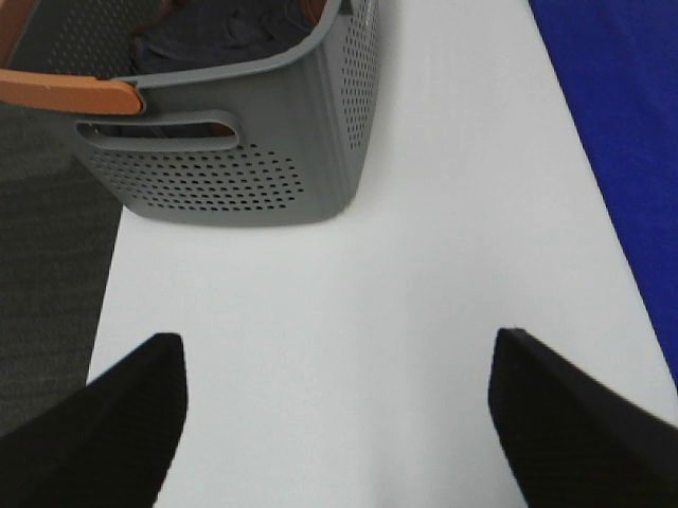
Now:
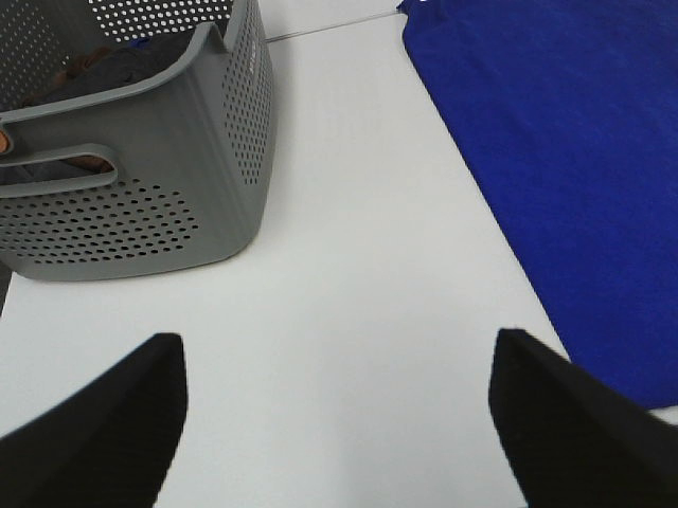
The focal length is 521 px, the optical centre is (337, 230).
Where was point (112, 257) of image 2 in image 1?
[220, 209]
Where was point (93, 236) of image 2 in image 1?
[205, 189]
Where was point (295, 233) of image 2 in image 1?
[393, 199]
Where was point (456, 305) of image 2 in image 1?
[556, 298]
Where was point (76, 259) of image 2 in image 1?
[186, 206]
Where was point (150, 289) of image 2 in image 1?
[251, 240]
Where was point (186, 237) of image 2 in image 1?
[291, 198]
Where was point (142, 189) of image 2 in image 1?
[257, 154]
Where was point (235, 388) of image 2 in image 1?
[329, 350]
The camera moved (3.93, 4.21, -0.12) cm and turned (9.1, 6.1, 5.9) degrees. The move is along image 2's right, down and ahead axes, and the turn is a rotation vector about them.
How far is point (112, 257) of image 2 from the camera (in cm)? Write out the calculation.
Match in image 1: (220, 209)
Lens distortion: small
Corrected for the turn = (220, 209) rotated by (-9.1, -6.1, -5.9) degrees = (162, 308)
Parallax in y = 308 − 257 = 51 px
Pixels from centre = 308 − 230 = 78 px
Depth = (focal length × move down − pixels from centre × move ahead) ÷ parallax = (521 × 4.21 − 78 × (-0.12)) ÷ 51 = (2193.41 − (-9.36)) ÷ 51 = 2202.77 ÷ 51 = 43.2 cm
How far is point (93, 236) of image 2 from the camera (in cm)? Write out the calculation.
Match in image 1: (205, 189)
Lens distortion: small
Corrected for the turn = (205, 189) rotated by (-9.1, -6.1, -5.9) degrees = (144, 289)
Parallax in y = 289 − 236 = 53 px
Pixels from centre = 289 − 230 = 59 px
Depth = (focal length × move down − pixels from centre × move ahead) ÷ parallax = (521 × 4.21 − 59 × (-0.12)) ÷ 53 = (2193.41 − (-7.08)) ÷ 53 = 2200.49 ÷ 53 = 41.5 cm
